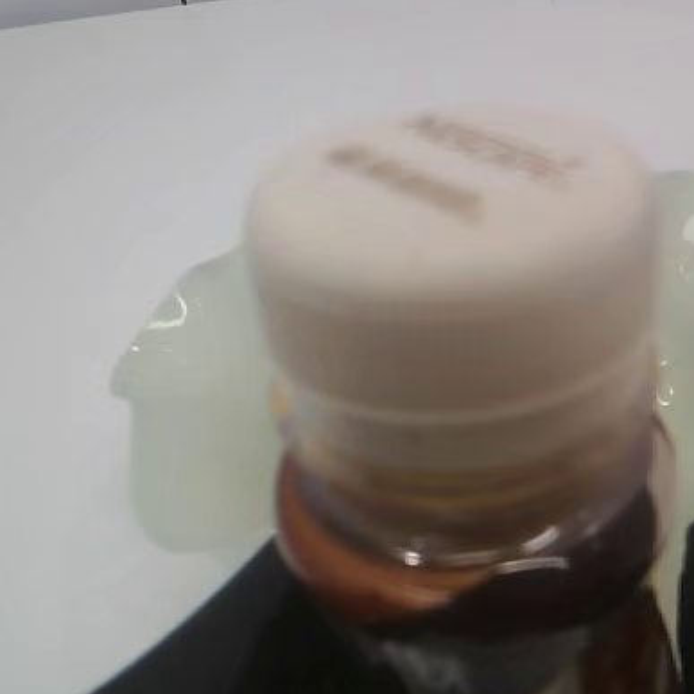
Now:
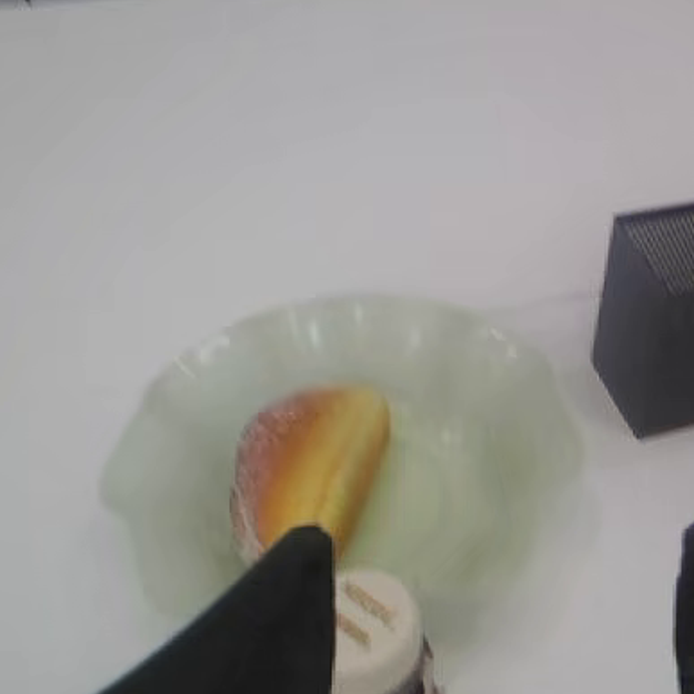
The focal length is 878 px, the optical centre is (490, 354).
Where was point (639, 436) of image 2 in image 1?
out of view
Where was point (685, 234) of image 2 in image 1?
out of view
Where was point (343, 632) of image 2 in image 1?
[388, 206]
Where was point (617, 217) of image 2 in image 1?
out of view
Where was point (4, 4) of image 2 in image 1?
[164, 12]
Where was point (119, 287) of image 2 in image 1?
[218, 210]
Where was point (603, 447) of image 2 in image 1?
out of view
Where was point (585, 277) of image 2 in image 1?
out of view
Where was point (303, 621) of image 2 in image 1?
on the gripper
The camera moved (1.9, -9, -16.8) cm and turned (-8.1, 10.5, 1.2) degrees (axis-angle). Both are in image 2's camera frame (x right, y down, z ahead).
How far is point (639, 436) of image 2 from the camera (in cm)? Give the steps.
Same point in image 1: out of view, so can't triangulate
Depth ≈ 49.1 cm
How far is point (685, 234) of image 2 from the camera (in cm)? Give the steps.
Same point in image 1: out of view, so can't triangulate
Depth ≈ 48.7 cm
